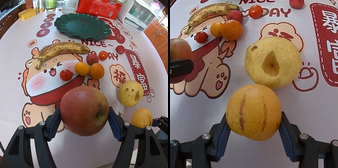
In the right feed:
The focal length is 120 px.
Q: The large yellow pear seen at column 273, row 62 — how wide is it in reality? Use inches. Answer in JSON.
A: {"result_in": 2.6}
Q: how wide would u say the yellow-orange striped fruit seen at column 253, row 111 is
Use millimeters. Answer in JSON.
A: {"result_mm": 50}
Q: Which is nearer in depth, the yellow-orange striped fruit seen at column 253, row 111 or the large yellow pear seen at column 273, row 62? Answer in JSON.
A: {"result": "yellow-orange striped fruit"}
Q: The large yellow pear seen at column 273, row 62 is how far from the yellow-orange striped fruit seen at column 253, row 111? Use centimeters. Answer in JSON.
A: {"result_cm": 6.4}
